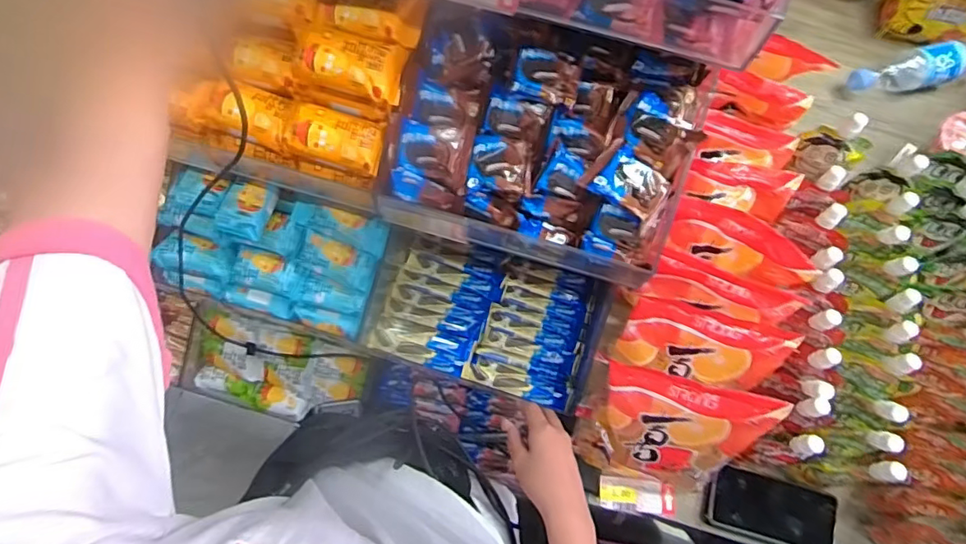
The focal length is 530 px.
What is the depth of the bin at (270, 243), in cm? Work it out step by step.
Opposite edges: (159, 213), (374, 282)
Actual size ≈ 29.3 cm
Apparent size = sqrt((374 - 159)^2 + (282 - 213)^2) = 226 px
Depth = focal length * actual size / apparent size = 530 * 29.3 / 226 = 68.7 cm
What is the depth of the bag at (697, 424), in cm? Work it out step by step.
Opposite edges: (592, 369), (790, 414)
Actual size ≈ 22.7 cm
Apparent size = sqrt((790 - 592)^2 + (414 - 369)^2) = 203 px
Depth = focal length * actual size / apparent size = 530 * 22.7 / 203 = 59.3 cm
